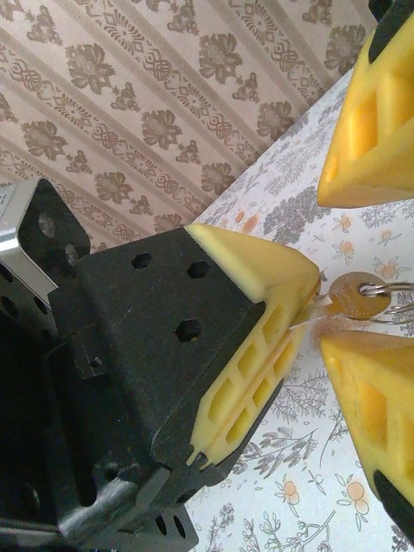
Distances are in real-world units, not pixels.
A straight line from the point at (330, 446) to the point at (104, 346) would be 265mm long.
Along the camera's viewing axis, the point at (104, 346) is 79mm out.
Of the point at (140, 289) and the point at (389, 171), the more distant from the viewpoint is the point at (140, 289).
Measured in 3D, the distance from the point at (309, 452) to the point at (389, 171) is 287mm.
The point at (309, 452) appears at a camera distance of 286mm.
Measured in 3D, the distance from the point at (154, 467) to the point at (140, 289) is 39mm.
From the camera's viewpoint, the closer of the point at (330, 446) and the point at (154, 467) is the point at (154, 467).
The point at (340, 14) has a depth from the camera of 485mm.
